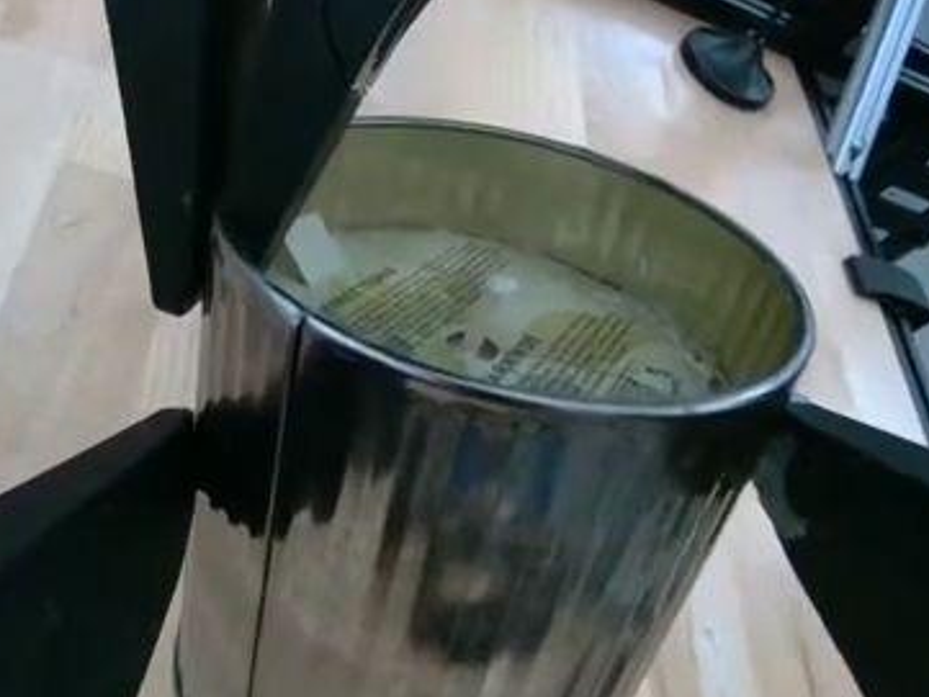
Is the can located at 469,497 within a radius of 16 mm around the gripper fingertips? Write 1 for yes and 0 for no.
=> 0
